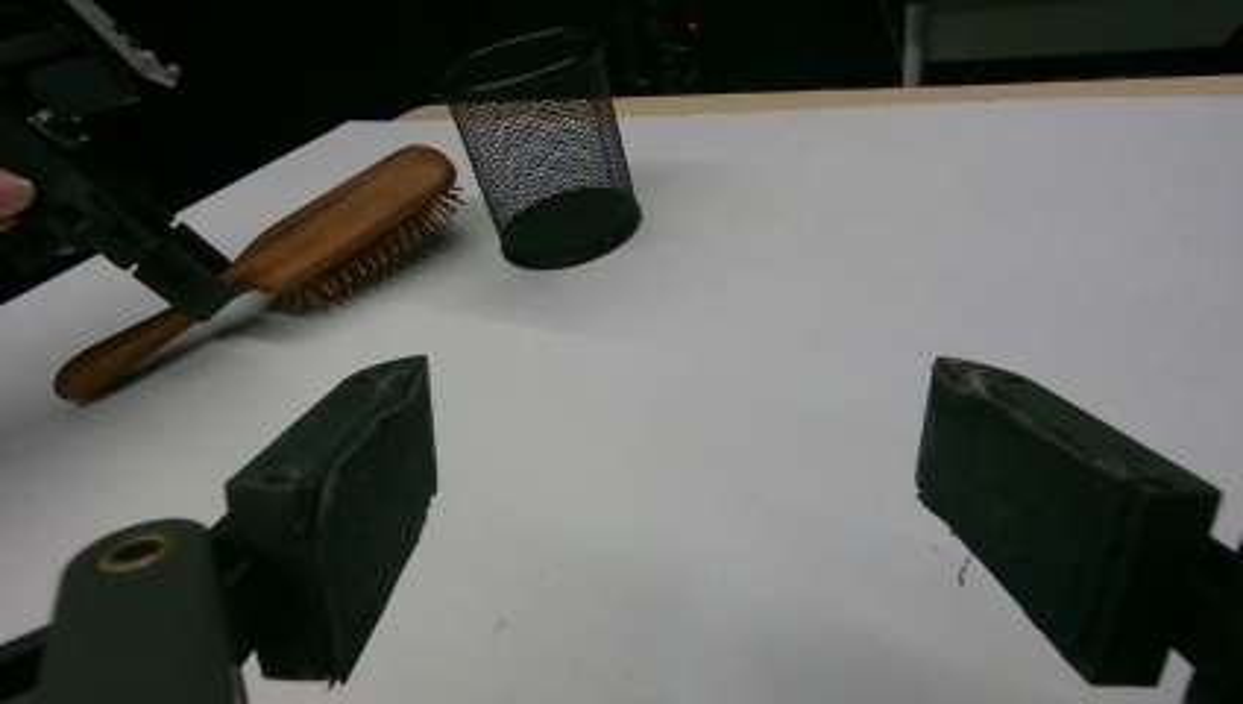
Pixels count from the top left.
- If this photo were mirrored by mistake, on which side of the handle would the cup appear, right or left?
- left
- To widen the gap between the handle and the cup by moving only the handle, should it be shoved right or left in the image?
- left
- Would a person facing the camera need to reach to their left to get the wooden hairbrush?
- no
- When handing tools across in bottom-to-top image order, which of the handle or the cup passes over last?
- the cup
